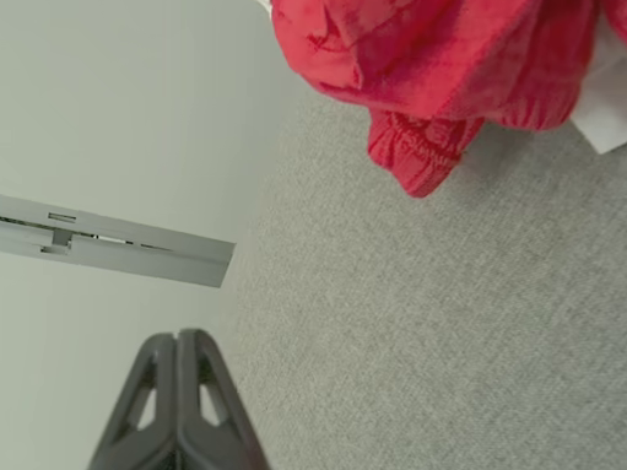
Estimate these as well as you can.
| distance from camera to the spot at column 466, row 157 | 230 mm |
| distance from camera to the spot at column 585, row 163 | 188 mm |
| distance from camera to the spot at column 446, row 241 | 229 mm |
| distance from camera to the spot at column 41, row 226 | 731 mm |
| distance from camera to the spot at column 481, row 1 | 150 mm |
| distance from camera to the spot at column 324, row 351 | 281 mm |
